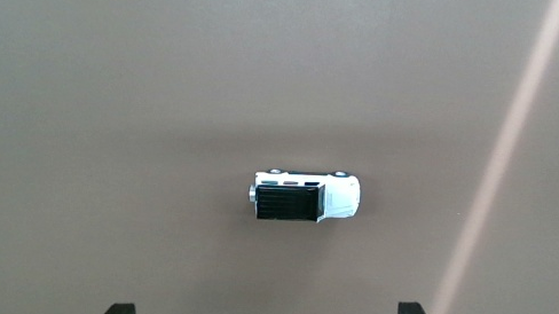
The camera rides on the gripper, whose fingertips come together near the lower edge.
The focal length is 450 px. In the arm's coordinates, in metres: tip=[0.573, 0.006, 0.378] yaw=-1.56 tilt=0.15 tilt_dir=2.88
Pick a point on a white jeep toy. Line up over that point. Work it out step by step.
White jeep toy: at (281, 195)
Spot straight below the gripper: (299, 120)
Error right in the picture ~ -0.021 m
Error up in the picture ~ -0.077 m
Picture right, in the arm's axes = (cos(yaw), sin(yaw)) = (cos(-1.56), sin(-1.56)) = (0.011, -1.000)
Picture up, in the arm's axes = (-sin(yaw), cos(yaw)) = (1.000, 0.011)
Move = error right * picture right + error up * picture up = -0.021 * (0.011, -1.000) + (-0.077) * (1.000, 0.011) = (-0.077, 0.020) m
Goal = tip + move = (0.573, 0.006) + (-0.077, 0.020) = (0.496, 0.026) m
Distance to move = sqrt((-0.077)**2 + 0.020**2) = 0.080 m
Lined up already (within 0.02 m)? 0.080 >= 0.02, so no
